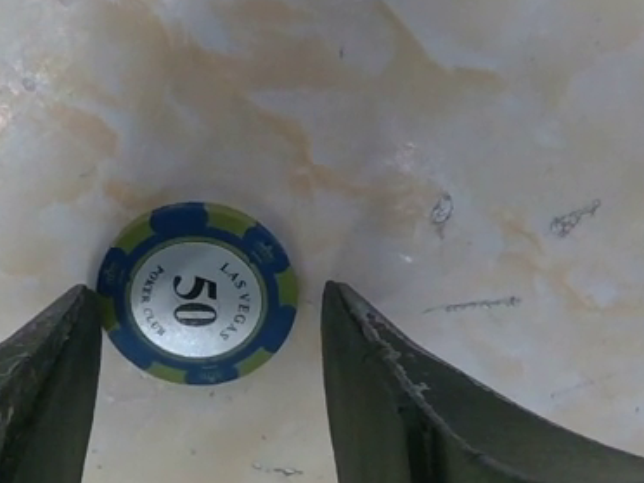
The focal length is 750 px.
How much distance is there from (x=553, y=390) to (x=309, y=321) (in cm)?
5.5

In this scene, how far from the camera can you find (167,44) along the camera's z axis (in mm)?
129

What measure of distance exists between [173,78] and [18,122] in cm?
3.0

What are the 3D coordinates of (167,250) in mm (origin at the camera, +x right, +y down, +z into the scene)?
(-30, 2, 142)

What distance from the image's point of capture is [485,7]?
0.132 metres

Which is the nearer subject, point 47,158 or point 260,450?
point 47,158

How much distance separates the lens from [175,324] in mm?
145

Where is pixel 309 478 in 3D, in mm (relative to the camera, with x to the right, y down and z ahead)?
(-4, 53, 171)

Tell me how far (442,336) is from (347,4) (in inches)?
2.77

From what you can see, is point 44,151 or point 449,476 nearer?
point 449,476

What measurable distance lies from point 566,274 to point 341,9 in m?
0.070

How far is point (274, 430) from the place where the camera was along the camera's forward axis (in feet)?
0.541

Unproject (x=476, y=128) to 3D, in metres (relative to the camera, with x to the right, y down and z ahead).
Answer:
(0.028, -0.021, 0.141)

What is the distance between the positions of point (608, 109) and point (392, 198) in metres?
0.042

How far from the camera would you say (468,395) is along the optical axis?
95 mm

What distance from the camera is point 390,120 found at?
0.139m

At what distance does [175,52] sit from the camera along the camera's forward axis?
130 mm

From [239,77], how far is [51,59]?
1.34 inches

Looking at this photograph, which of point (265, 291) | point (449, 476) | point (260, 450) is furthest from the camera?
point (260, 450)

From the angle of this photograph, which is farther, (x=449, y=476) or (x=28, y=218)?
(x=28, y=218)

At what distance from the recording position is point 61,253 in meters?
0.143

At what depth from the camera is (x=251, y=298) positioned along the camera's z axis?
14.6 cm

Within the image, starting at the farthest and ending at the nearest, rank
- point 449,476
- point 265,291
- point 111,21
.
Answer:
point 265,291, point 111,21, point 449,476
